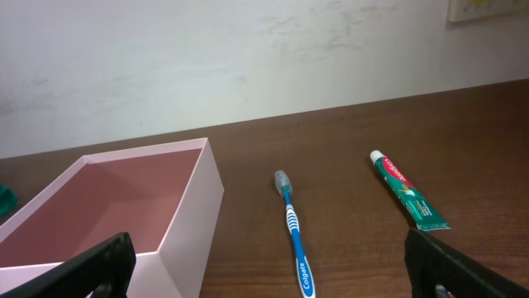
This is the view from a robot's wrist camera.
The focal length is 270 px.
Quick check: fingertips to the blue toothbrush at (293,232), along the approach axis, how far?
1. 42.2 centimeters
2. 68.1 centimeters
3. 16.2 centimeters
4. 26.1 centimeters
3
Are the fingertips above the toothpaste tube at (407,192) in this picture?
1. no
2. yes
1
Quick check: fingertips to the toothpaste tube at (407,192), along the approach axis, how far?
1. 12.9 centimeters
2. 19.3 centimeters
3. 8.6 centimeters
2
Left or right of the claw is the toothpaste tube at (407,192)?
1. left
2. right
2
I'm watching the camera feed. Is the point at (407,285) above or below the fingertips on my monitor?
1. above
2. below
2
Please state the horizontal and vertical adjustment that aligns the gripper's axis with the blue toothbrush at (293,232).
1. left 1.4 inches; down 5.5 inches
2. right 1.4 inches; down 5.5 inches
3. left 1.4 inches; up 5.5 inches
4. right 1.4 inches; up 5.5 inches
2
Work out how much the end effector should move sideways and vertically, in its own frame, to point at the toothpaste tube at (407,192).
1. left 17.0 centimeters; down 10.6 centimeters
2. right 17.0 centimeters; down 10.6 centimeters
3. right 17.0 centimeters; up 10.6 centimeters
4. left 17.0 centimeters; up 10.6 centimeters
2
